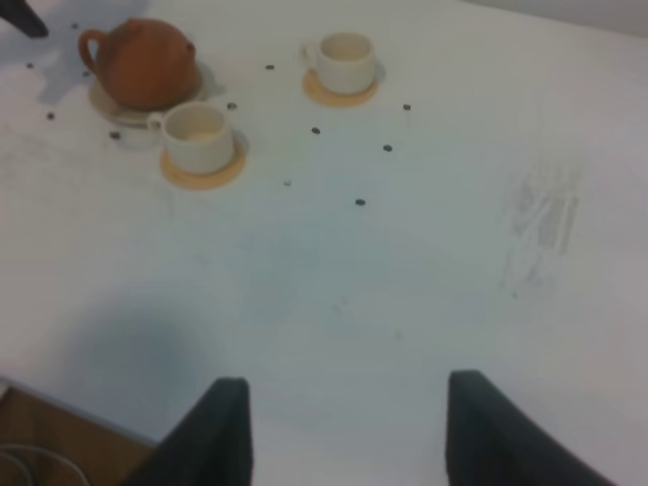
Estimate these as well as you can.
Question: Give the depth of the teapot at pixel (147, 61) relative to the camera. Give it in millimetres. Tell me briefly.
Answer: The camera is 525 millimetres from the teapot at pixel (147, 61).

Question: how far between the teapot at pixel (147, 61) and point (553, 414)
Give it in millimetres. Tell me briefly.
Answer: About 415 millimetres.

Question: What's the depth of point (472, 345) in this frame, in millimetres? Tell me briefly.
Answer: That's 417 millimetres.

Question: Next: point (571, 152) or point (553, 414), which is closer to the camera? Tell me briefly.
Answer: That's point (553, 414).

Question: Point (603, 102) further away than point (478, 242)? Write 1 for yes and 0 for no.
Answer: 1

Question: How much is the distance from point (603, 102) to point (359, 118), in millimetres? Tell me briefly.
Answer: Just about 229 millimetres.

